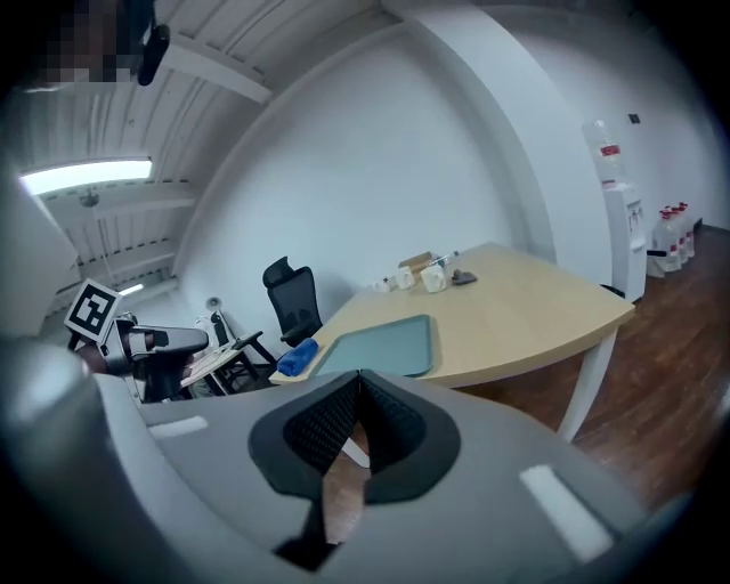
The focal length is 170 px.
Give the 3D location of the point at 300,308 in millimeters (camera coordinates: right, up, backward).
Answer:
(-453, -138, -1165)

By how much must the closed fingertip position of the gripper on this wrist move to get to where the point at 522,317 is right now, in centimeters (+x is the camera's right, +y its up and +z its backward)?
(36.8, -1.3, -20.2)

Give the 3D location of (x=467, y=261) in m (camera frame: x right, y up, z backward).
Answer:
(0.571, 0.152, -0.873)

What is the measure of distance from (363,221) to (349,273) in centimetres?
39.8

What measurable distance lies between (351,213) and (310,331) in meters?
0.87

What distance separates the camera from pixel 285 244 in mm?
1422

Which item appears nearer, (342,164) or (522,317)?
(522,317)

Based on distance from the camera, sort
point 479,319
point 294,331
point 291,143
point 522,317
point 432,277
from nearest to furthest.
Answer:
point 522,317, point 479,319, point 432,277, point 294,331, point 291,143

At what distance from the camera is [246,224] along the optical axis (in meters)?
1.50

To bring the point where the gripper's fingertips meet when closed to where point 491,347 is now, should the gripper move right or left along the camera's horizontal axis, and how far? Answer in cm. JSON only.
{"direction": "right", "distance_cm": 26.4}

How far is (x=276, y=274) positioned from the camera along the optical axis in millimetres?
1198

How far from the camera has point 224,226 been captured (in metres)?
1.64

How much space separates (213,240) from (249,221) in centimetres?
85.3

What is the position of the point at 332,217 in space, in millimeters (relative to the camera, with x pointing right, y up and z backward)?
(-243, 539, -1224)

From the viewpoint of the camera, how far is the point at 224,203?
1554mm

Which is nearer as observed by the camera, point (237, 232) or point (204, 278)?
point (237, 232)

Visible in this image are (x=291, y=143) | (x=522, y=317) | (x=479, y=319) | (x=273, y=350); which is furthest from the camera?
(x=273, y=350)

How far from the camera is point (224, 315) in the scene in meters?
2.07

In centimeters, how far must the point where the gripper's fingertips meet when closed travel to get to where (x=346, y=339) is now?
56.4

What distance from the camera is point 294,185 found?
4.059ft

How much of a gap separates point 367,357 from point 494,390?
324 mm

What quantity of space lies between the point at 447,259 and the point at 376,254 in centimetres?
47.9

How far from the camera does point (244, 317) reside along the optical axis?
1892 millimetres

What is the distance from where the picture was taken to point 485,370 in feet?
0.85

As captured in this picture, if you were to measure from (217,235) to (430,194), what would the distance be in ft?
7.88

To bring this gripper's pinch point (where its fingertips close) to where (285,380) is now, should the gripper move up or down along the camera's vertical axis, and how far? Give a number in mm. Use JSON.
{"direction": "down", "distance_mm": 250}

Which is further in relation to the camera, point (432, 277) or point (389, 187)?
point (389, 187)
